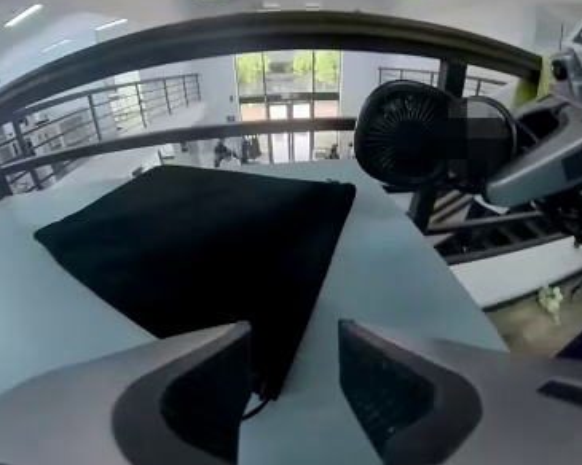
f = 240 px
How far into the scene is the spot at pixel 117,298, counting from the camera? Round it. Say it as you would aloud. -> Sixteen centimetres.
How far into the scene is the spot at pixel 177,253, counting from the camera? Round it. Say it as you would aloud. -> Twenty centimetres.
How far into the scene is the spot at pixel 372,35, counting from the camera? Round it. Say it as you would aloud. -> Thirty-seven centimetres.
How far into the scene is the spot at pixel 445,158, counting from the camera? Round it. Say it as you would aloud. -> Fourteen centimetres.
